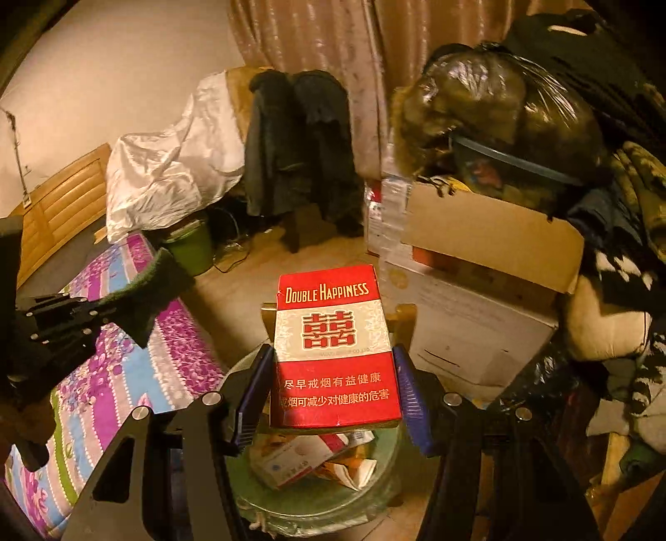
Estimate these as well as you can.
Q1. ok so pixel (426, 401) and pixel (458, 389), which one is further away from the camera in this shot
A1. pixel (458, 389)

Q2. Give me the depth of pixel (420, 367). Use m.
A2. 0.828

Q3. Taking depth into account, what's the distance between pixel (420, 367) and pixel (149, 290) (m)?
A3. 0.848

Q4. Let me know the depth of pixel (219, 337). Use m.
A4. 1.075

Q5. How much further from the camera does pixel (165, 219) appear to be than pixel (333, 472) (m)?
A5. 0.854

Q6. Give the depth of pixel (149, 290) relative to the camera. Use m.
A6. 0.185

